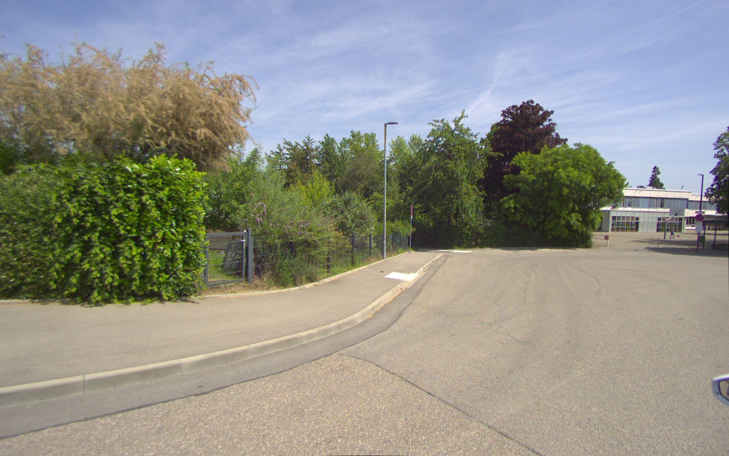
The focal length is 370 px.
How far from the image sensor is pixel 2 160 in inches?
266

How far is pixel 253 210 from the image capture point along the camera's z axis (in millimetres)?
8767

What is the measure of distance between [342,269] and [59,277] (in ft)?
24.2

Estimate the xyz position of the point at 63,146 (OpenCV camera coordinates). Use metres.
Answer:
(-4.90, -1.31, 6.02)

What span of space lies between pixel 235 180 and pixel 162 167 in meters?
7.46

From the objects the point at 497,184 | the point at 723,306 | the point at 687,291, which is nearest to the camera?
the point at 723,306

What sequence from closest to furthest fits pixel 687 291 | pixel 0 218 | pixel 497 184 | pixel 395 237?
pixel 0 218 < pixel 687 291 < pixel 395 237 < pixel 497 184

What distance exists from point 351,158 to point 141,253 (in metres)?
45.7

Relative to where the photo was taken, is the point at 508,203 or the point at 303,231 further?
the point at 508,203

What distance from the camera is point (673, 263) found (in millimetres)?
18142

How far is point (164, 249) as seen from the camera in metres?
6.06

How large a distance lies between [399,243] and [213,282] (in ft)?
56.2

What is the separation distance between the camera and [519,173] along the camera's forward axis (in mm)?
32562

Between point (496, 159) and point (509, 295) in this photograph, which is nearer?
point (509, 295)

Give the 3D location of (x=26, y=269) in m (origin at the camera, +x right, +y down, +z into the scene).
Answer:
(-4.99, 0.55, 5.47)

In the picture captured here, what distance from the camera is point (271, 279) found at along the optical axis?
8421 mm

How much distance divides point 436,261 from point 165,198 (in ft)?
44.6

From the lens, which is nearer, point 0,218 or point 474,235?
point 0,218

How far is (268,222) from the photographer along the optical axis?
8.51m

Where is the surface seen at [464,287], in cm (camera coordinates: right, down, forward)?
(260, 145, 996)

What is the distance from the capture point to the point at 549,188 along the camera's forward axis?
3164 cm

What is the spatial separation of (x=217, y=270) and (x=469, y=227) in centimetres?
2854

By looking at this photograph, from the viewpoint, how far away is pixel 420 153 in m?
35.9
